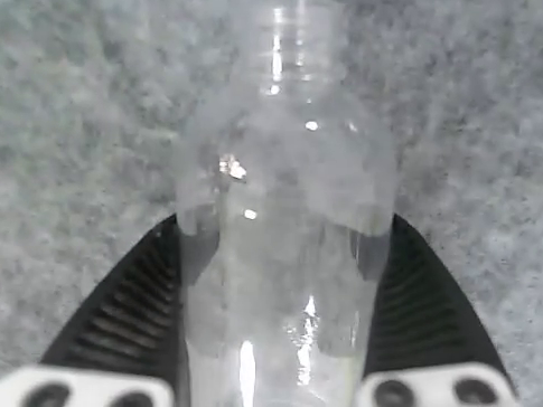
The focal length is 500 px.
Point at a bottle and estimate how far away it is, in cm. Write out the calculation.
Location: (286, 182)
Opposite edges: (177, 202), (393, 202)
Size in pixels = 393 - 177 = 216 px
True size: about 5.1 cm
Distance = focal length * true size / size in pixels = 500 * 5.1 / 216 = 11.8 cm
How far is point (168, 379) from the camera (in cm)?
7.8
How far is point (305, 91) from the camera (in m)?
0.108
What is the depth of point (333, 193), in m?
0.115
